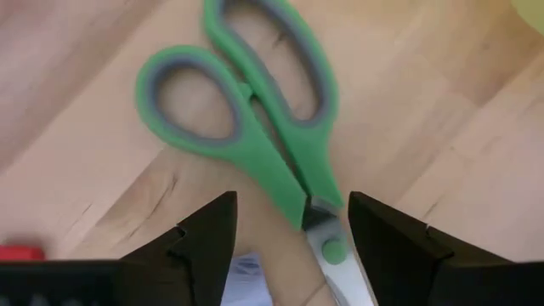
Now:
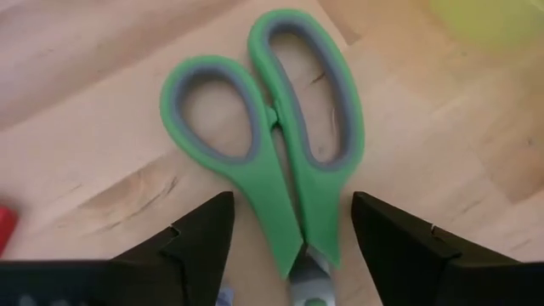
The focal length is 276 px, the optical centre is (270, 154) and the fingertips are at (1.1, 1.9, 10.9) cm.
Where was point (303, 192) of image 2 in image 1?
[294, 152]
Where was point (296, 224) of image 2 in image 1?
[296, 182]
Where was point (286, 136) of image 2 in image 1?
[264, 104]
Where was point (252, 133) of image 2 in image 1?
[233, 111]
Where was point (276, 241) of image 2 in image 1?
[281, 201]
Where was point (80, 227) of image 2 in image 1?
[104, 242]
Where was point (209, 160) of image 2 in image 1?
[199, 147]
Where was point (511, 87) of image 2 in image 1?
out of view
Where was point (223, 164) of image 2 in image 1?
[213, 147]
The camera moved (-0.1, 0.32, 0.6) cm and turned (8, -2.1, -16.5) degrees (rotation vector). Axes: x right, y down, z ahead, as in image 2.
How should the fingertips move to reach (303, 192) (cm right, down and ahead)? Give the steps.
In image 1: (294, 152)
Lens distortion: small
Corrected for the turn = (294, 152) rotated by (-8, 2.1, 16.5) degrees = (298, 199)
Disparity in y = 199 - 192 = 7 px, too small to triangulate
Depth ~ 10.3 cm
Right of the camera = (x - centre x) * depth / focal length = (303 - 270) * 10.3 / 276 = 1.2 cm
Down from the camera = (y - centre y) * depth / focal length = (192 - 154) * 10.3 / 276 = 1.4 cm
Offset = (right, down, depth) - fingertips = (1.2, 1.4, 10.3) - (1.1, 1.9, 10.9) = (0.1, -0.5, -0.6) cm
If I closed now, would that point be between the fingertips? yes
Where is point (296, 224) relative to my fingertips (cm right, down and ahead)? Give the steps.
In image 1: (296, 182)
Lens distortion: small
Corrected for the turn = (296, 182) rotated by (-8, 2.1, 16.5) degrees = (292, 229)
Disparity in y = 229 - 224 = 5 px, too small to triangulate
Depth ~ 10.2 cm
Right of the camera = (x - centre x) * depth / focal length = (296 - 270) * 10.2 / 276 = 1.0 cm
Down from the camera = (y - centre y) * depth / focal length = (224 - 154) * 10.2 / 276 = 2.6 cm
Offset = (right, down, depth) - fingertips = (1.0, 2.6, 10.2) - (1.1, 1.9, 10.9) = (-0.1, 0.7, -0.7) cm
If I closed now, would that point be between the fingertips? yes
